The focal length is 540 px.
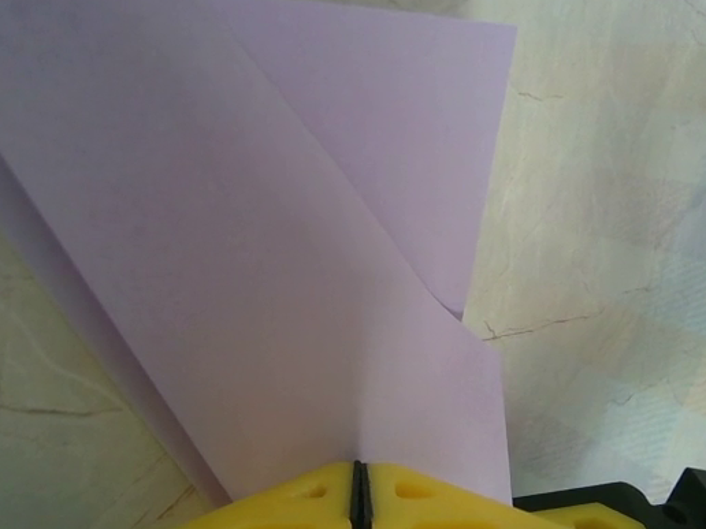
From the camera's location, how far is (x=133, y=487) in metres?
0.072

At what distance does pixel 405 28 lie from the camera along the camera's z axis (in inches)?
3.16

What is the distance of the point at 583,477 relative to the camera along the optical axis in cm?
20.9

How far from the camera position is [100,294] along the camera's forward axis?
62mm

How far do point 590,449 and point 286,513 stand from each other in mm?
171

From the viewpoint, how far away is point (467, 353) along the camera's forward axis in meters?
0.113

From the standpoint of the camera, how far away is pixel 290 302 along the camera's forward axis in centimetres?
8.1

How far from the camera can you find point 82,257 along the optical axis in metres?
0.059

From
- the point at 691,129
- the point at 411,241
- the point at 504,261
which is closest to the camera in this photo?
the point at 411,241

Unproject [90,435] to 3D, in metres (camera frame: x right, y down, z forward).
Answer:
(-0.033, 0.021, 0.066)

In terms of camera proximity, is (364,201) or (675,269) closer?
(364,201)

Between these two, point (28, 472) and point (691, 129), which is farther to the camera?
point (691, 129)

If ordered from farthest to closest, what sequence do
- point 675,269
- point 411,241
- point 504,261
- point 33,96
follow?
point 675,269 → point 504,261 → point 411,241 → point 33,96

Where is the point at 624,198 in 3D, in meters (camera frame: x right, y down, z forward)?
(0.077, -0.019, 0.152)

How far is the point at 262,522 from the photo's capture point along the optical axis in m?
0.069

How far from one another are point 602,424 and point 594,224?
0.327 feet

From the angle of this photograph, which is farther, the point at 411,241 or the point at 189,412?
the point at 411,241

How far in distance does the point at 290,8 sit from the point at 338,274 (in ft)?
0.125

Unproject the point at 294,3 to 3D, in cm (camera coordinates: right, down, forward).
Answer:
(-0.7, -3.2, 6.8)

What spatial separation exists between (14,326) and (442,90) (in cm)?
7.0

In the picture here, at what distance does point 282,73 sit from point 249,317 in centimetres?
3.3

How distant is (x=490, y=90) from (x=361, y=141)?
3.1 cm

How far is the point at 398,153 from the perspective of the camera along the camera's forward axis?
0.288ft
